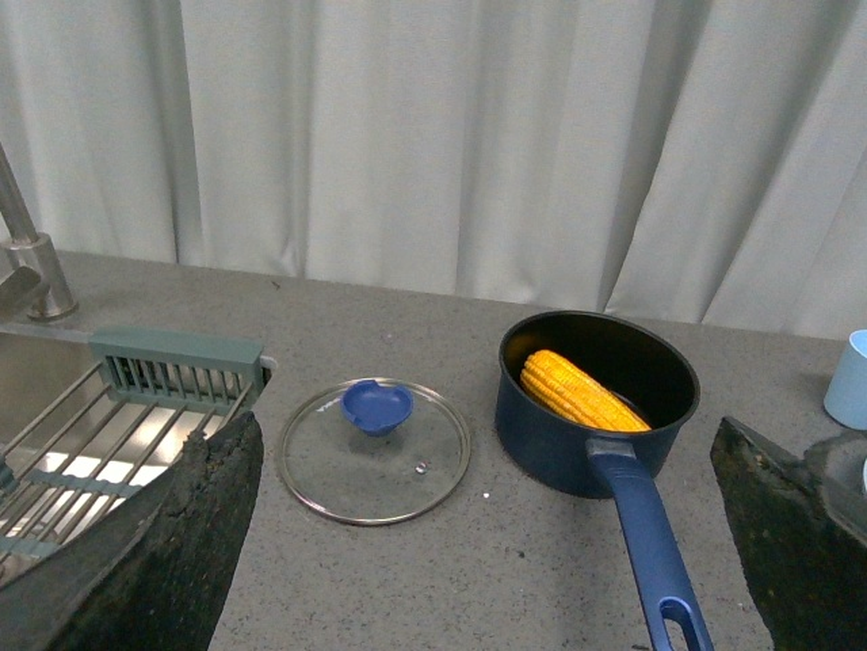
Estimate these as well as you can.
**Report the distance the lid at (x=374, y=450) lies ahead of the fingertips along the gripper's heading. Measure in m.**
About 0.285 metres.

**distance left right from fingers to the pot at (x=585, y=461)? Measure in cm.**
Right: 10.8 centimetres.

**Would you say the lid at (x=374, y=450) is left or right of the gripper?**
Left.

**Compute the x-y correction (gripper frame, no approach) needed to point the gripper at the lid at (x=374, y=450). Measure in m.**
Left: 0.061 metres, then down: 0.262 metres.

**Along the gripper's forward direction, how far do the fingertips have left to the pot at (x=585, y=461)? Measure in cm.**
About 23.2 centimetres.

